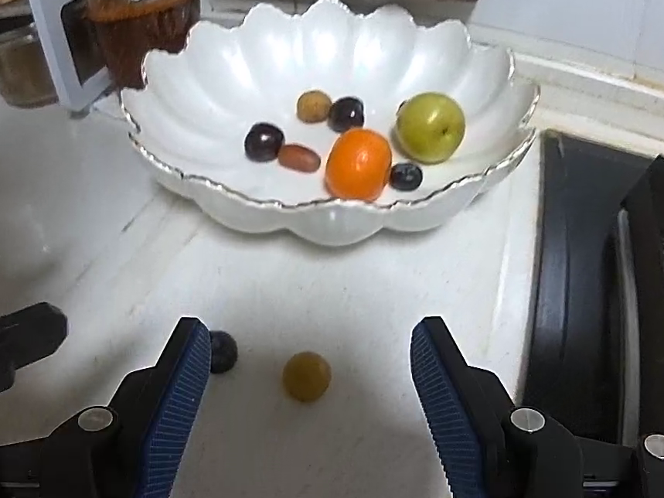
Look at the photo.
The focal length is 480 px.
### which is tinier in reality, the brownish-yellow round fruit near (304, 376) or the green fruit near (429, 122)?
the brownish-yellow round fruit

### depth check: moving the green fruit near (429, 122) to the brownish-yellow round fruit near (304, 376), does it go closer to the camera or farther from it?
closer

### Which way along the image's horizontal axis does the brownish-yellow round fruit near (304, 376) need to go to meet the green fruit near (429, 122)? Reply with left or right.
right

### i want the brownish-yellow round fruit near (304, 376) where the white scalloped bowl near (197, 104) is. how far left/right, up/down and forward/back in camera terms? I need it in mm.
88 millimetres to the left, 155 millimetres up, 168 millimetres forward

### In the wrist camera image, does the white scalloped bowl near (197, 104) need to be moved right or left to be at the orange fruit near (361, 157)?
right

